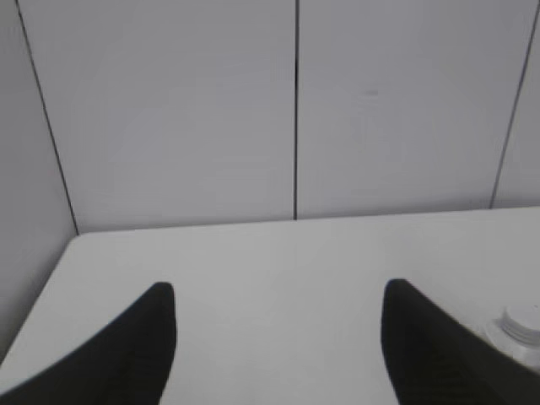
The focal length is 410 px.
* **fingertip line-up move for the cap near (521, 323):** 219 millimetres to the right, 172 millimetres down.
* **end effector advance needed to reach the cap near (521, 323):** 203 millimetres.
